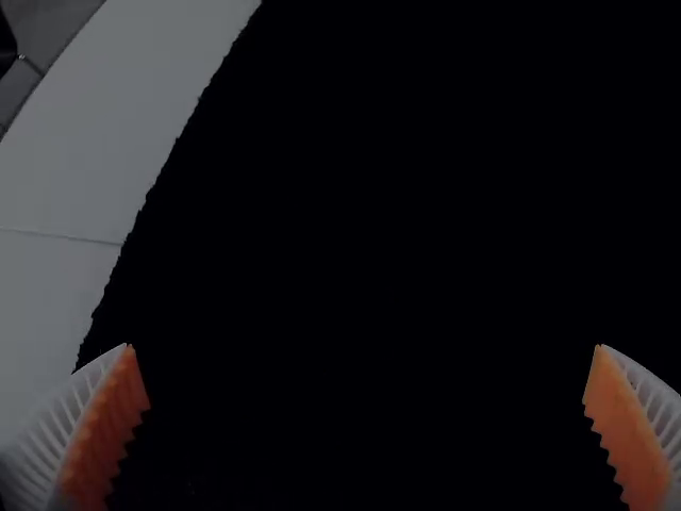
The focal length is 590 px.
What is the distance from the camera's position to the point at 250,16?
39.4cm

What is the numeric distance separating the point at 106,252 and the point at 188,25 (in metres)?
0.224

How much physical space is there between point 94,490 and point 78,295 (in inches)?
9.00

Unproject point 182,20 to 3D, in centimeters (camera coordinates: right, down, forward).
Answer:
(-15.9, -20.6, 42.9)

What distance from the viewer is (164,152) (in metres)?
0.340

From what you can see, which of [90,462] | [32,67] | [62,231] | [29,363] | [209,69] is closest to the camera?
[90,462]

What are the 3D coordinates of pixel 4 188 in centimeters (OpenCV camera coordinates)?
(-27.1, -5.7, 34.8)

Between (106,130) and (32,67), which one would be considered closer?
(106,130)

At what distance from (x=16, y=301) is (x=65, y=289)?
4.1 cm

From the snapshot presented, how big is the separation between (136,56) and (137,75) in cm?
2.8

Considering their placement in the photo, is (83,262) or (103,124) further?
(103,124)

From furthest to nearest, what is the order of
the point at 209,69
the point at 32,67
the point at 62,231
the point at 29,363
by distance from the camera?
the point at 32,67
the point at 209,69
the point at 62,231
the point at 29,363

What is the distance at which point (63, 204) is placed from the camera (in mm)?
328

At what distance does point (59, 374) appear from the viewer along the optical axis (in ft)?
0.861

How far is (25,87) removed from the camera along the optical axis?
111.5 centimetres

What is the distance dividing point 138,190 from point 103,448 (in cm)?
25.6

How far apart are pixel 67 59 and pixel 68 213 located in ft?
0.684

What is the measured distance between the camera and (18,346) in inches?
10.77

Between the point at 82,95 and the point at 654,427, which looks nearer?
the point at 654,427

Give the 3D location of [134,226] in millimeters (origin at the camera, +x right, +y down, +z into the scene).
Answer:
(-130, -22, 299)

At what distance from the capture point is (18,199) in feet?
1.112

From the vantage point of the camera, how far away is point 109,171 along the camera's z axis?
33.8 centimetres

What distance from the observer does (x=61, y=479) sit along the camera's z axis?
0.264ft
